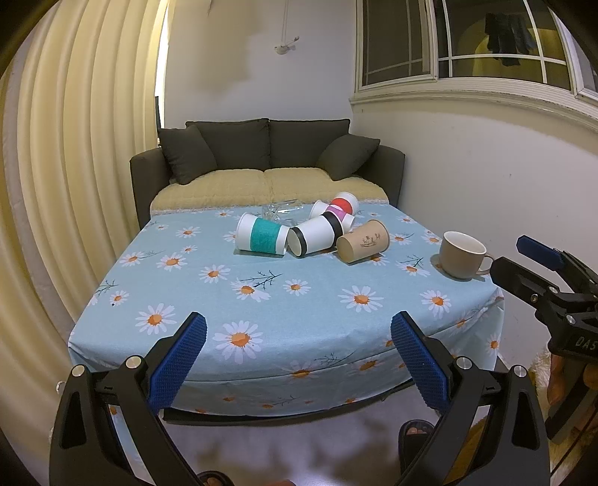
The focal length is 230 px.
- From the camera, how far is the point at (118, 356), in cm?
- 21.1cm.
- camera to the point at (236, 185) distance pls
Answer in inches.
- 39.3in.
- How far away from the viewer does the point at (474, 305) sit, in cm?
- 33.0cm.
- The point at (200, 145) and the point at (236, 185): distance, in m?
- 0.402m.
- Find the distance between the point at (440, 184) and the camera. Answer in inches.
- 32.1in.
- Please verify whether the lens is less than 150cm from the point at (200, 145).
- Yes.
